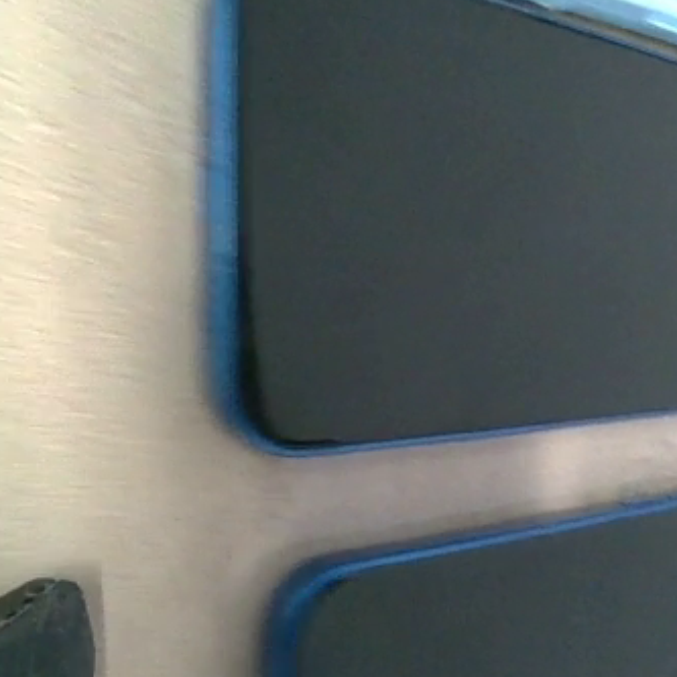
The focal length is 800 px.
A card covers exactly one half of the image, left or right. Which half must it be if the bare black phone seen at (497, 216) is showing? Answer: Left.
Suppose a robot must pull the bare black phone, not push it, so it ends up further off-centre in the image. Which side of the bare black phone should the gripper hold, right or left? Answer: Right.
